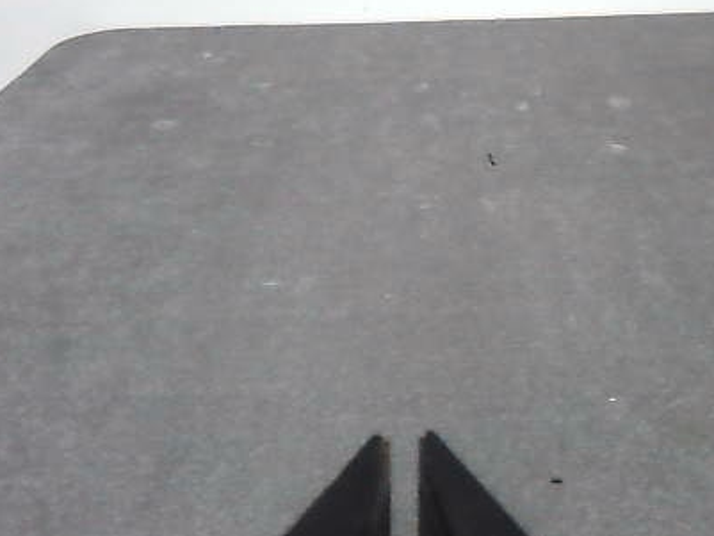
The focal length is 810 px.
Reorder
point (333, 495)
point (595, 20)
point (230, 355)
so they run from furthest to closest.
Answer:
point (595, 20)
point (230, 355)
point (333, 495)

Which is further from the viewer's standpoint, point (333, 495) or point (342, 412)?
point (342, 412)

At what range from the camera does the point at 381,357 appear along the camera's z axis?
32.7 cm

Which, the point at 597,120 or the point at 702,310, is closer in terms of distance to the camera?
the point at 702,310

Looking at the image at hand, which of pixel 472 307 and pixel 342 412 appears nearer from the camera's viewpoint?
pixel 342 412

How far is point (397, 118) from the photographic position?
20.86 inches

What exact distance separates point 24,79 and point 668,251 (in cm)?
49.5

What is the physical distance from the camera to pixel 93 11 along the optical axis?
2.340 ft

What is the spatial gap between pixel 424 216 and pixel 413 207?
11mm

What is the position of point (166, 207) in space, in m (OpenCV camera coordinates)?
(-0.103, -0.033, 0.444)

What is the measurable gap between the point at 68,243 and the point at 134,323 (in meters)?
0.087

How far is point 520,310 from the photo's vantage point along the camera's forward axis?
346mm

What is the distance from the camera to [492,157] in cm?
47.4

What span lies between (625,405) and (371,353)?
10.1 cm

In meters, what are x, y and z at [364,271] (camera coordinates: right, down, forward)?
(0.003, 0.002, 0.379)

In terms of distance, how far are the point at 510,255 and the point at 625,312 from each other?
0.065 meters

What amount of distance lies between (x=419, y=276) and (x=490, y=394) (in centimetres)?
8.4

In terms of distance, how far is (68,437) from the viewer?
0.300 metres

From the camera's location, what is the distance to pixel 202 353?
0.335 m

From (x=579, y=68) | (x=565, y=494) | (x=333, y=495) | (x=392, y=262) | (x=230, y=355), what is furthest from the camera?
(x=579, y=68)

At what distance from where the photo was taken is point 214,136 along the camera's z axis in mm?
520

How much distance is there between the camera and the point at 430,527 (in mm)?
100

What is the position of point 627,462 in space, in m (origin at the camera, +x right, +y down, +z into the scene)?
(0.092, 0.066, 0.271)
